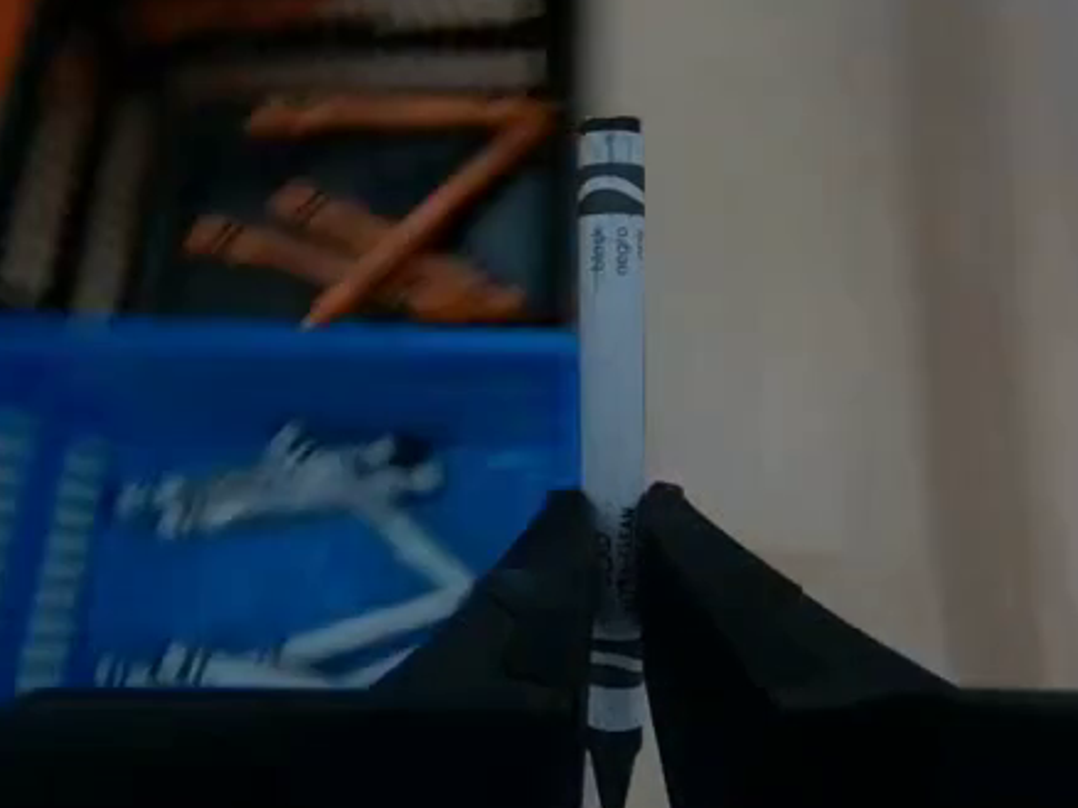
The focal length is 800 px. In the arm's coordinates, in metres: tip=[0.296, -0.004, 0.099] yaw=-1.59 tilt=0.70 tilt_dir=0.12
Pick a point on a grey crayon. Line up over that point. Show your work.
Grey crayon: at (606, 309)
Spot straight below the gripper: (621, 589)
Offset right in the image ≈ 0.000 m
Offset up in the image ≈ 0.023 m
Image right, in the arm's axes = (cos(yaw), sin(yaw)) = (cos(-1.59), sin(-1.59)) = (-0.019, -1.000)
Image up, in the arm's axes = (-sin(yaw), cos(yaw)) = (1.000, -0.019)
Move = offset right · image right + offset up · image up = 0.000 · (-0.019, -1.000) + 0.023 · (1.000, -0.019) = (0.023, 0.000) m
New position = tip + move = (0.296, -0.004) + (0.023, 0.000) = (0.319, -0.004) m
Distance to move = √(0.023² + 0.000²) = 0.023 m
Lined up already (within 0.02 m)? 0.023 ≥ 0.02, so no
